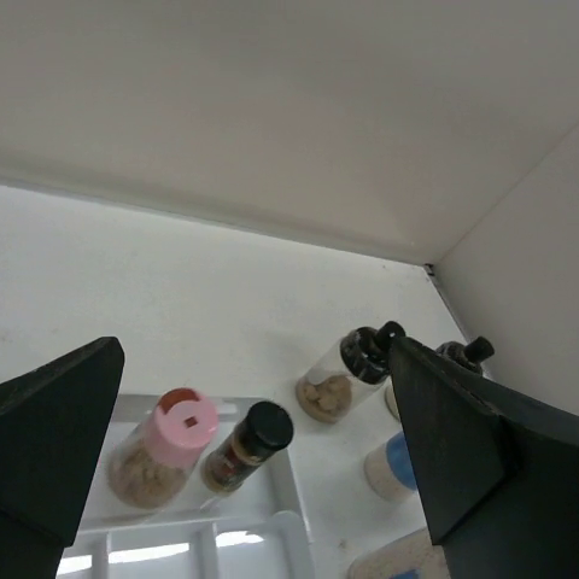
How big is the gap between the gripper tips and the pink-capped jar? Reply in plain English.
23.1 centimetres from the fingertips.
